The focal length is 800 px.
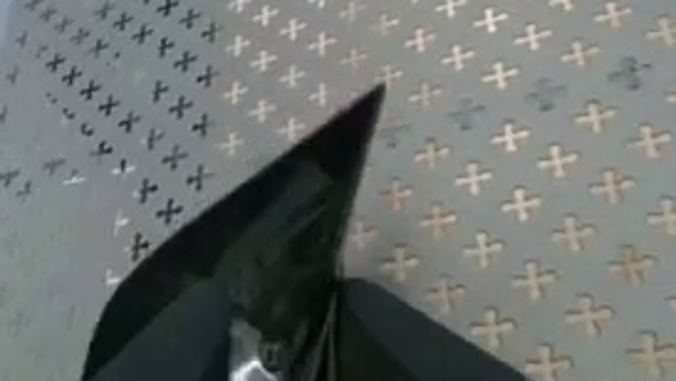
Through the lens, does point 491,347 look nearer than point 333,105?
Yes

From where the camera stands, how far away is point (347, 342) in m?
0.098

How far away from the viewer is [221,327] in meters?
0.089

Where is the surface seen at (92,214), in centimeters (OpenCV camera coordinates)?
(-6.2, 0.6, 19.7)

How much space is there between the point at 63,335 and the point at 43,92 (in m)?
0.083

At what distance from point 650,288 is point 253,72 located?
0.104m

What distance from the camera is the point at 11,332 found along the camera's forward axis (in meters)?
0.187

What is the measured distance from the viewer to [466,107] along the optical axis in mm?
172

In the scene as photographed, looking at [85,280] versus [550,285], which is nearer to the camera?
[550,285]

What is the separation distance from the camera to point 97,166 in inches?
8.06

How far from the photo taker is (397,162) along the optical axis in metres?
0.171

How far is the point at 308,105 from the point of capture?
0.188 metres

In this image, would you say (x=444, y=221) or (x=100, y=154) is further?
(x=100, y=154)

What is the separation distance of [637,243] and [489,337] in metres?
0.029

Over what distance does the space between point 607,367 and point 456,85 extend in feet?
0.218

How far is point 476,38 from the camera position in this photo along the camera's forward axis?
7.06 inches

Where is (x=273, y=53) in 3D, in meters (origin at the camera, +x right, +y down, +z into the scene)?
(-0.017, -0.035, 0.201)

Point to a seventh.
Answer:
(268, 285)
